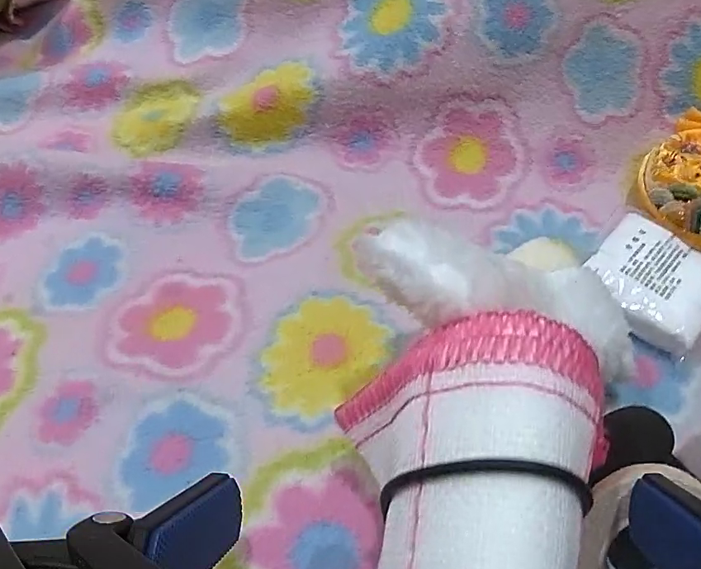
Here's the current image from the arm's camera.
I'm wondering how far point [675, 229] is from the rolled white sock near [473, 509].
0.218 m

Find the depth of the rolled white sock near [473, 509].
0.111 m

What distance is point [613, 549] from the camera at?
0.139 m

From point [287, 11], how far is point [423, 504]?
0.308 m

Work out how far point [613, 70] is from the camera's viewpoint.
0.308 m

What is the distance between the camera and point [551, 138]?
0.322 m

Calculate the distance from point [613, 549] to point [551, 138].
0.242 m

